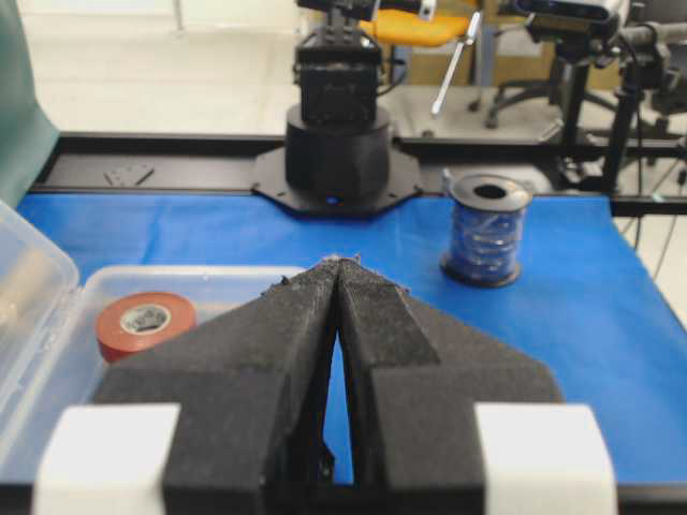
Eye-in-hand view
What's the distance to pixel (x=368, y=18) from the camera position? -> In this image, the depth of pixel (x=368, y=18) is roughly 63.8 centimeters.
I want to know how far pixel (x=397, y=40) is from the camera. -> The camera is separated from pixel (x=397, y=40) by 259.3 centimeters.
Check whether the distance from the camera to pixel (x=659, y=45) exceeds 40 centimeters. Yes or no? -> Yes.
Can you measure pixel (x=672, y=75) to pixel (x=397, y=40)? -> Measured point to point, pixel (x=672, y=75) and pixel (x=397, y=40) are 193.2 centimeters apart.
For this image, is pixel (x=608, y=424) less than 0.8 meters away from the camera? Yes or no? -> Yes.
